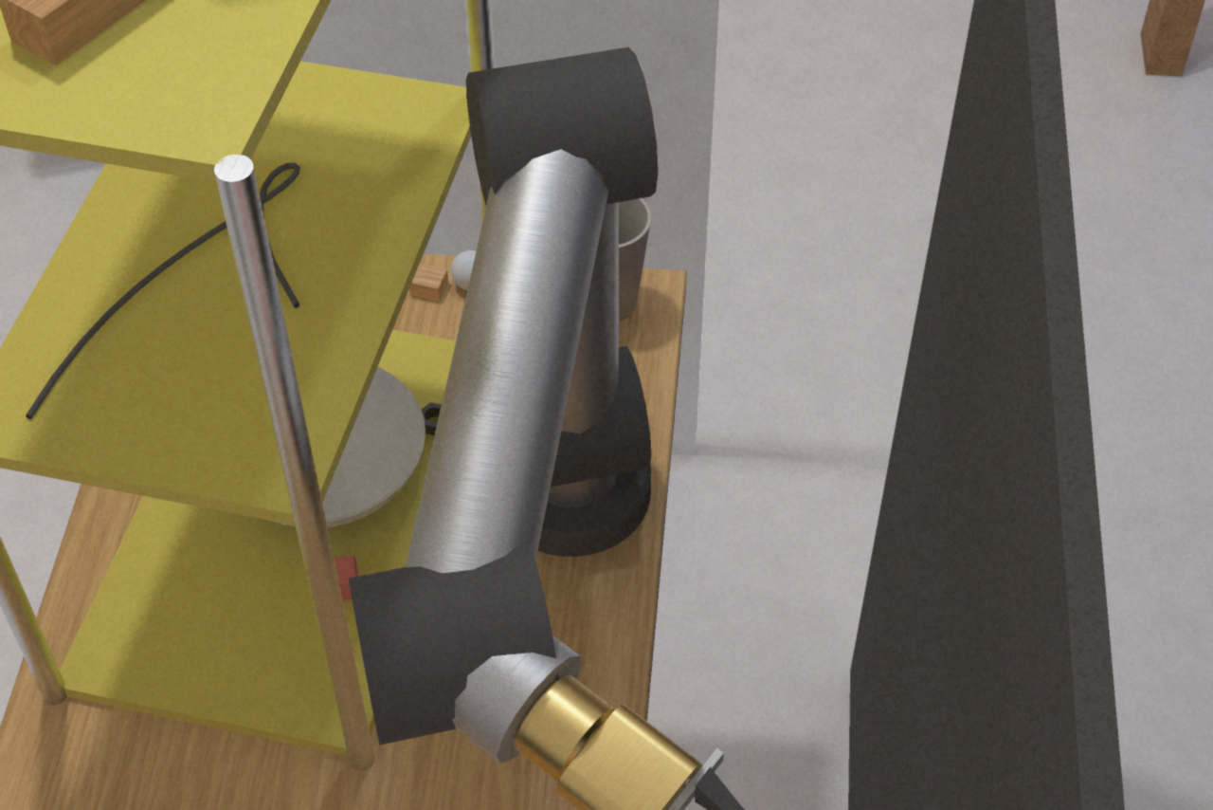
Question: I want to know how far the block seen at column 429, row 283 is from the camera. Reply in plain English.
Answer: 5.8 feet from the camera.

Question: Give me the range from the camera to pixel column 571, row 529. Reply in plain English.
Answer: Looks like 5.2 feet.

Question: Estimate the real-world distance between pixel column 158, row 469 and the block seen at column 429, row 283. Reply in plain English.
Answer: 1.8 feet

Question: If you measured straight from pixel column 1132, row 528 to pixel column 876, row 206 with a ruler, what would you get? Reply in plain English.
Answer: The distance is about 2.2 feet.

